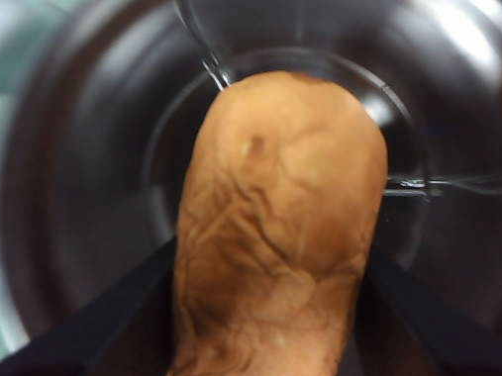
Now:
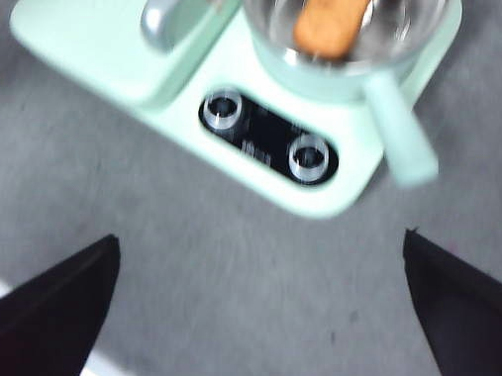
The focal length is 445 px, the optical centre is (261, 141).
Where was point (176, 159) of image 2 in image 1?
out of view
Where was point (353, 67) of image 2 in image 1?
out of view
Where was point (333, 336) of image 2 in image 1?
out of view
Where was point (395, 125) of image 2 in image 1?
out of view
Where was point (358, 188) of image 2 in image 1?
out of view
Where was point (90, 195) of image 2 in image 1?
out of view
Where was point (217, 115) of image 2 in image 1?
out of view
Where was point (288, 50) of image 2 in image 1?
out of view
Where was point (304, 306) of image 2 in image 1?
out of view
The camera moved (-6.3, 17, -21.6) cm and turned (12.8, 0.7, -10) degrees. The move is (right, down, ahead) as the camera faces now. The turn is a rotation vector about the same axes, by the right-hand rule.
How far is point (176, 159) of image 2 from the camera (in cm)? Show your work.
In image 1: out of view, so can't triangulate
Depth ≈ 44.7 cm
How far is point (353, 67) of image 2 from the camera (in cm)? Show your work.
In image 1: out of view, so can't triangulate
Depth ≈ 30.9 cm
